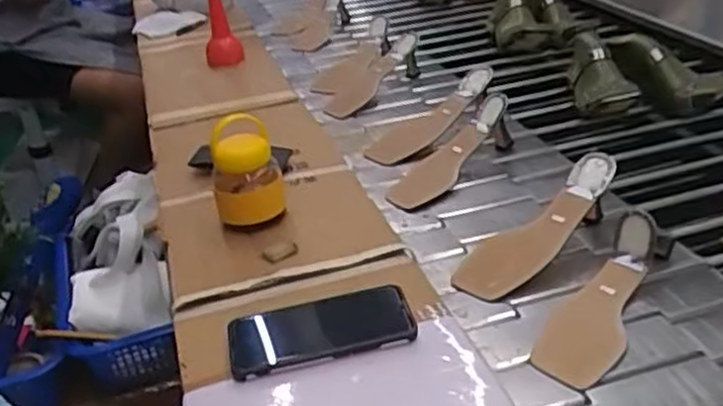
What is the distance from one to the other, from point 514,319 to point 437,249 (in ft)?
0.531

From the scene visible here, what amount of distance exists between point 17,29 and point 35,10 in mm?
67

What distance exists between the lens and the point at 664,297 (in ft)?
2.413

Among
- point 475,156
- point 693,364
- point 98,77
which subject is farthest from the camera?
point 98,77

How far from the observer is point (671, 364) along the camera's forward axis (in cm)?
64.9

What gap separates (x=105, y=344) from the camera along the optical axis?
0.936m

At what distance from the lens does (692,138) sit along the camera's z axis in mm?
1055

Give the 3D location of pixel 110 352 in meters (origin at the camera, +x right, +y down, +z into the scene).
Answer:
(-0.324, 0.192, 0.942)

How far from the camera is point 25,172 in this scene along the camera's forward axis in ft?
6.853

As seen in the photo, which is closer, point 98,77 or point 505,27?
point 505,27

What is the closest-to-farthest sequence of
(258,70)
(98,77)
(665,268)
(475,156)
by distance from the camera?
(665,268) → (475,156) → (258,70) → (98,77)

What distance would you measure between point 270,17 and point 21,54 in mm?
667

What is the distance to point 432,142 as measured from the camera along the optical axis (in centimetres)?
105.6

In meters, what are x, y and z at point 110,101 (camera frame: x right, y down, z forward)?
(-0.722, -0.292, 2.098)

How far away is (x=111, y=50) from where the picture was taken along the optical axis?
203.4 cm

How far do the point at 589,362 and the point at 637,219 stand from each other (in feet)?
0.554

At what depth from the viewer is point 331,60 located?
147.8cm

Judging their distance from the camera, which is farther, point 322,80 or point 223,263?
point 322,80

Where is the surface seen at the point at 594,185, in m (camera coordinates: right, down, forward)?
(0.261, -0.019, 0.816)

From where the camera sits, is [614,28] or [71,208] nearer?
[71,208]

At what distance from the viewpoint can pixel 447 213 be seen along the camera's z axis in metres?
0.912

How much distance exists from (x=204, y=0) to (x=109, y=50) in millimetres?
572

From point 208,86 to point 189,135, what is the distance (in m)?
0.212
